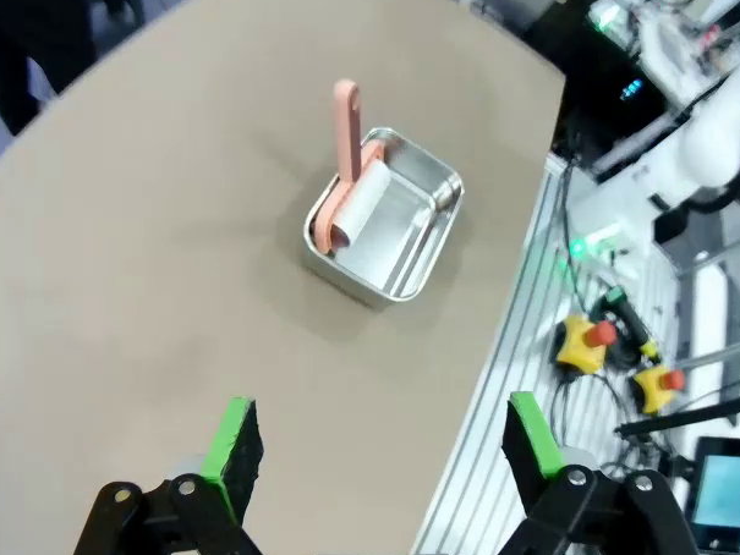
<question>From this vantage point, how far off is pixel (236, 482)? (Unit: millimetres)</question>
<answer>107</answer>
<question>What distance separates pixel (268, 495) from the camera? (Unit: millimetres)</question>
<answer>357</answer>
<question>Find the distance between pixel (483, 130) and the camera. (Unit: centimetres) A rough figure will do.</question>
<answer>62</answer>
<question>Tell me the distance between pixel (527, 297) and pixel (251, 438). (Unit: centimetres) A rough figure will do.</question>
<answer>67</answer>
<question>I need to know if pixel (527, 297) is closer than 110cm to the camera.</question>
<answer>yes</answer>
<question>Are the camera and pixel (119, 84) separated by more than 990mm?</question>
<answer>no</answer>
